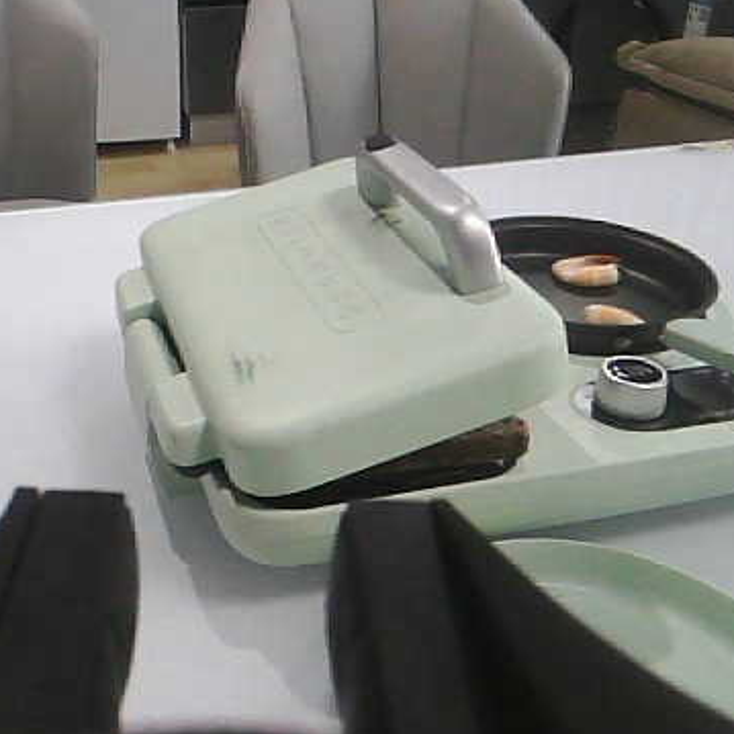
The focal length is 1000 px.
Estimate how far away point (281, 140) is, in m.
1.383
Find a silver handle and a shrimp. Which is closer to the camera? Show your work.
Silver handle: at (389, 168), depth: about 52.7 cm
Shrimp: at (579, 270), depth: about 65.8 cm
Depths: 52.7 < 65.8
Closer: silver handle
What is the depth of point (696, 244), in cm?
85.4
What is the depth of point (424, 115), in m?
1.474
